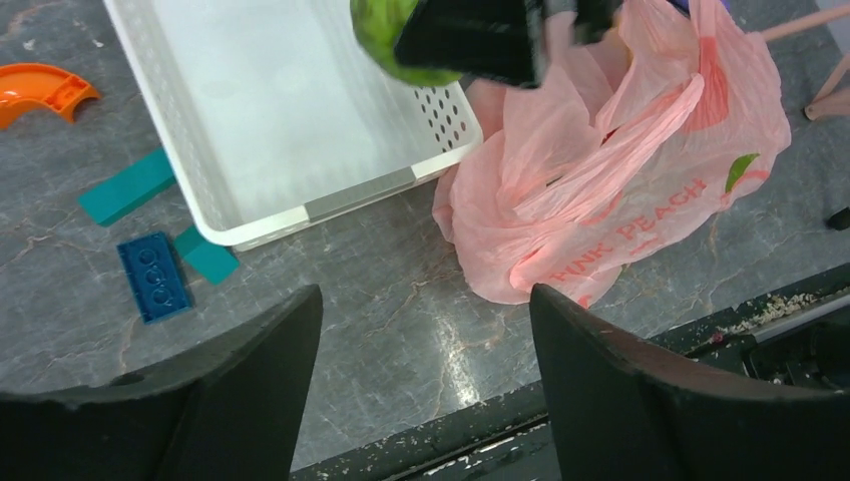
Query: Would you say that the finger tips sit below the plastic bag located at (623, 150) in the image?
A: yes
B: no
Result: A
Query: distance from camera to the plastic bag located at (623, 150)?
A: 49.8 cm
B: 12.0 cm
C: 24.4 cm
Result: C
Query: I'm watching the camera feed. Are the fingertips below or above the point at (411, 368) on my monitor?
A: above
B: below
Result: A
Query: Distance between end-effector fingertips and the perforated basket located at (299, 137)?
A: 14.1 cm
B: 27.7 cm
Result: B
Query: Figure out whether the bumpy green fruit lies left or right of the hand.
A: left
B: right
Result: A
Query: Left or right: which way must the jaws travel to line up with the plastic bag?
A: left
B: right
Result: B
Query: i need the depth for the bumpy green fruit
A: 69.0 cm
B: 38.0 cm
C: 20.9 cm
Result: C
